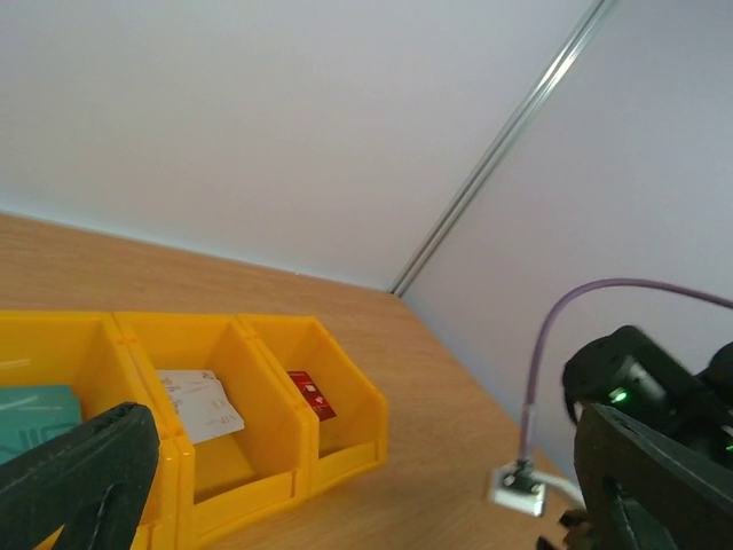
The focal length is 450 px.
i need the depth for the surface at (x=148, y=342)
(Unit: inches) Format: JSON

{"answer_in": 15}

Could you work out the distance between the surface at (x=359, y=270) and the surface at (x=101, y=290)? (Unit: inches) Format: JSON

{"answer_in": 22}

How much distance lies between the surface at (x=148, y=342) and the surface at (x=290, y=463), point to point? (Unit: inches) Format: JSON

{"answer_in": 6}

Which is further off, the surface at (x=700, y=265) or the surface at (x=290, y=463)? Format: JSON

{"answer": "surface at (x=700, y=265)"}

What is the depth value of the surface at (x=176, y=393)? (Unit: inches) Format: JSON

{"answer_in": 15}

